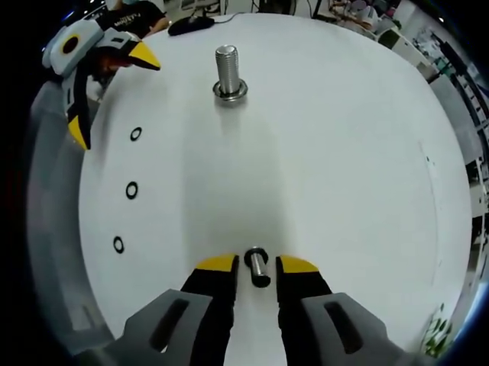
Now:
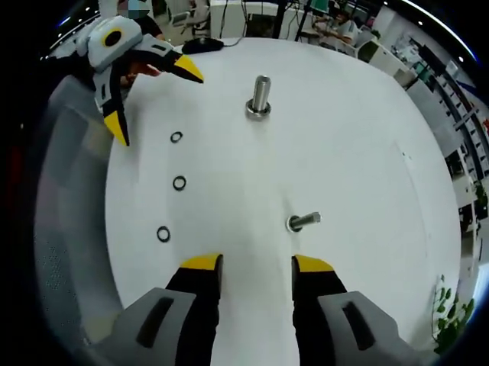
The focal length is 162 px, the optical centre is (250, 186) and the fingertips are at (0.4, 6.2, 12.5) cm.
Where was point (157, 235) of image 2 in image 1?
[114, 246]
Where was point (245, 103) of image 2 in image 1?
[213, 86]
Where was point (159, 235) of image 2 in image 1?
[115, 246]
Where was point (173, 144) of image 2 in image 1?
[133, 142]
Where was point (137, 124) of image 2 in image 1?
[109, 119]
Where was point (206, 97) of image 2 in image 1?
[177, 82]
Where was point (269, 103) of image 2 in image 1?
[244, 82]
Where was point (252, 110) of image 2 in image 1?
[219, 94]
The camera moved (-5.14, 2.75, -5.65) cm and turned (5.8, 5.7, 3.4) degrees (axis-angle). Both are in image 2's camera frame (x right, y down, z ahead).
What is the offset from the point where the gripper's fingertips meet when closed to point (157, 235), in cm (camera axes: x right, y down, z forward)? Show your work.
In image 1: (114, 246)
Lens distortion: too large to triangulate
Depth ≈ 15.8 cm
Right of the camera ≈ -10.6 cm
Down from the camera ≈ 5.7 cm
From the fingertips = (right, down, depth) - fingertips = (-10.6, 5.7, 15.8) - (0.4, 6.2, 12.5) = (-11.0, -0.5, 3.3) cm
Between the fingers? no
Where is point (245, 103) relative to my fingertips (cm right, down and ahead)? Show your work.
In image 1: (213, 86)
Lens distortion: too large to triangulate
Depth ≈ 23.2 cm
Right of the camera ≈ -0.7 cm
Down from the camera ≈ -13.2 cm
From the fingertips = (right, down, depth) - fingertips = (-0.7, -13.2, 23.2) - (0.4, 6.2, 12.5) = (-1.1, -19.4, 10.7) cm
Between the fingers? no
